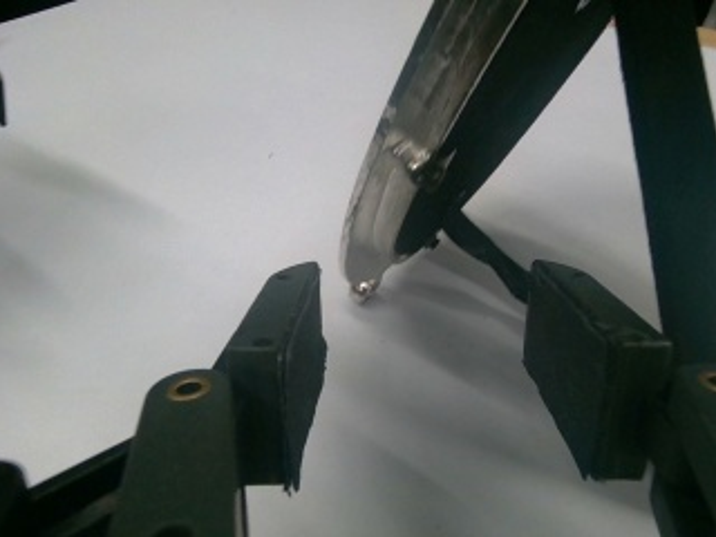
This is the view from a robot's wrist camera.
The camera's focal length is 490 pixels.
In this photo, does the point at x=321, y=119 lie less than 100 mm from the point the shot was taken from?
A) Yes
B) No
B
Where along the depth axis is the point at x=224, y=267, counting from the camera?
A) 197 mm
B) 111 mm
A
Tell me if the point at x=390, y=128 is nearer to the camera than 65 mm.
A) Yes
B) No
B
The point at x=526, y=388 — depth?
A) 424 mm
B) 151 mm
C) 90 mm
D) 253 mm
B
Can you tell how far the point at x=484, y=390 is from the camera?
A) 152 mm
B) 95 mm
A
